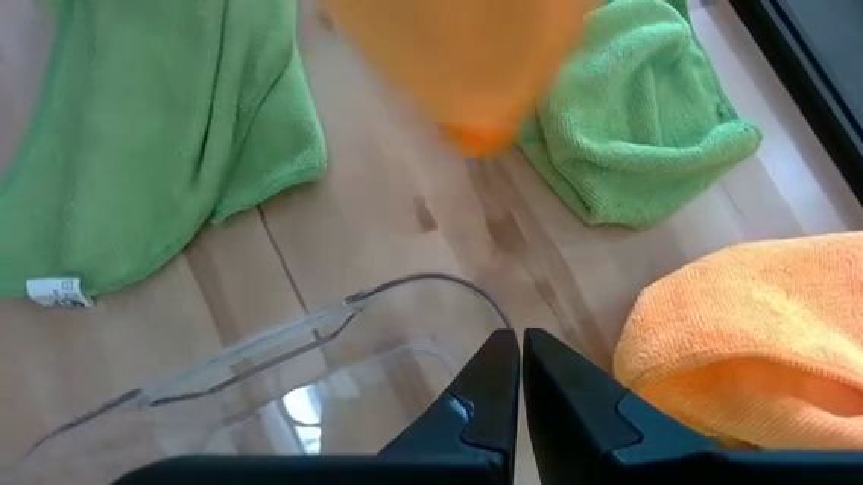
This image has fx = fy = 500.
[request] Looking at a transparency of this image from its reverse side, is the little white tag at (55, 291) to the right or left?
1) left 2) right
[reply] 2
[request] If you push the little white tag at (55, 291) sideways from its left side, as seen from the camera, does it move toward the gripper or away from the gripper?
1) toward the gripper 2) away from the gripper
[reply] 1
